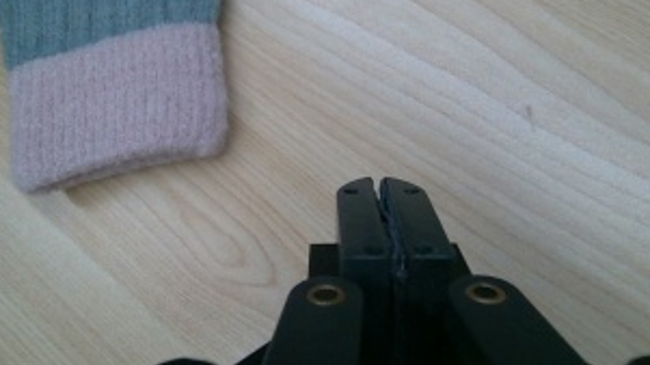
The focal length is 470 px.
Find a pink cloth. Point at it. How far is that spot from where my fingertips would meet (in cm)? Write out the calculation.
Where the fingertips would meet: pixel (375, 210), depth ≈ 11.2 cm
Pink cloth: pixel (122, 102), depth ≈ 17.1 cm
Forward = object depth - fingertip depth = 17.1 - 11.2 = 5.9 cm
Right of the fingertips ≈ -8.8 cm
Down from the fingertips ≈ -3.6 cm
Straight-line distance = √(forward² + right² + down²) = √(5.9² + (-8.8)² + (-3.6)²) = 11.2 cm
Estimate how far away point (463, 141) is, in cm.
16.8
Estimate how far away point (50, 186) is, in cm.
16.7
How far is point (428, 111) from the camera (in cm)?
17.2
